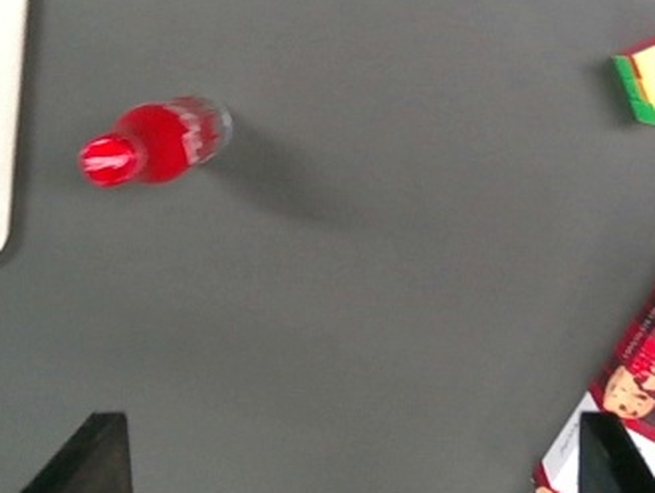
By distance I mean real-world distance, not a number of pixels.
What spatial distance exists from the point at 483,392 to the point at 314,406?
0.461 ft

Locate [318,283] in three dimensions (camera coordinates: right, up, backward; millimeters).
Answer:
(-6, -29, -630)

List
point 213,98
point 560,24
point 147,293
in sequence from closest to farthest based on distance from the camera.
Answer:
point 560,24 → point 213,98 → point 147,293

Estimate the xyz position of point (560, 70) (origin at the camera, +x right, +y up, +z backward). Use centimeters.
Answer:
(18.1, 13.6, -57.1)

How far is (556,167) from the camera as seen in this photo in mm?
591

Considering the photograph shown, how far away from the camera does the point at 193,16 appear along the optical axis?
0.584 metres

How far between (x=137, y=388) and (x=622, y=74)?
466 mm

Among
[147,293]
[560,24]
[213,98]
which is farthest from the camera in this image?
[147,293]

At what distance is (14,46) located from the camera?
0.598m

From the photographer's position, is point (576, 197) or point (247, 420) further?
point (247, 420)

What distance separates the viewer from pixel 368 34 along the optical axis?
0.577 meters

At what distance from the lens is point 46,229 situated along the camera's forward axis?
0.637m

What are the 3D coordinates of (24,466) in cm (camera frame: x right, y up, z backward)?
(-25.3, -18.3, -69.0)

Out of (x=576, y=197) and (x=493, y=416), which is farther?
(x=493, y=416)

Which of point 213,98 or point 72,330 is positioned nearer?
point 213,98

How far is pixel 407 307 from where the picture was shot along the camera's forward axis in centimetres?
62.9

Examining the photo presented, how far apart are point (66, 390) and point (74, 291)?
0.284ft

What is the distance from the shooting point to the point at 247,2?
578 millimetres

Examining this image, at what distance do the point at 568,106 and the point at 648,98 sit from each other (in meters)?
0.071

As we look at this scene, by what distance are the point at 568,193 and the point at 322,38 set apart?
229 mm

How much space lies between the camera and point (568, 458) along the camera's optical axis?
0.613 meters

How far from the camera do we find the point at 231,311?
0.642m

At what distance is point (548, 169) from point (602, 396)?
18.4 cm
